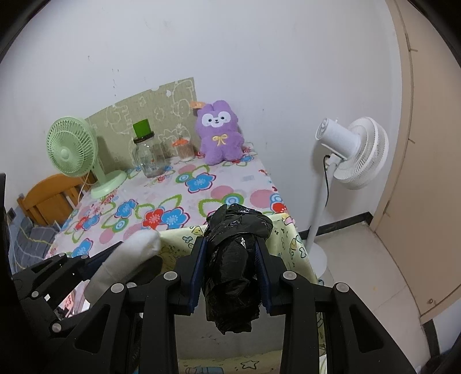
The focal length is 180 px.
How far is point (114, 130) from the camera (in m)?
0.557
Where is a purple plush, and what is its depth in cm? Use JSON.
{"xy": [216, 127], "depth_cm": 50.3}
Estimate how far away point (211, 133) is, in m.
0.506
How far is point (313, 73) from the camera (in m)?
0.497
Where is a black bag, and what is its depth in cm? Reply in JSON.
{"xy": [231, 290], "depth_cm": 8.7}
